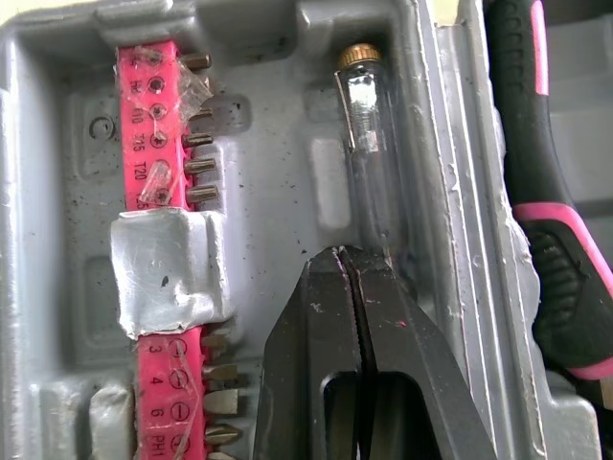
The camera sees point [503, 247] at a depth of 0.089 m.
The camera sees point [499, 209] at a depth of 0.090 m.
The camera sees point [139, 96] at a depth of 0.101 m.
The camera sees point [178, 288] at a depth of 0.097 m.
The camera sees point [203, 386] at a depth of 0.096 m.
The camera sees point [44, 42] at a depth of 0.102 m.
The estimated depth of point [533, 327] from the camera is 0.091 m.
